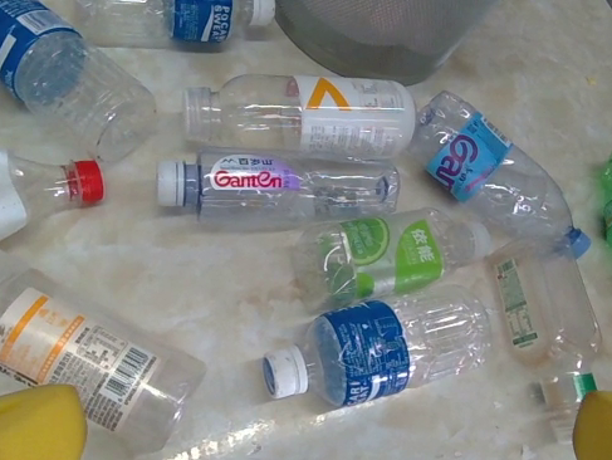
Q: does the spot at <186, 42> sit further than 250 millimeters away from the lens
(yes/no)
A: Yes
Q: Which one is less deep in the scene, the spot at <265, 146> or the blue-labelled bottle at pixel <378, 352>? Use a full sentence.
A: Checking the spot at <265, 146> against the blue-labelled bottle at pixel <378, 352>, the one with less depth is the blue-labelled bottle at pixel <378, 352>.
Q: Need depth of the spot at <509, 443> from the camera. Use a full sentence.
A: The spot at <509, 443> lies at roughly 380 millimeters from the camera.
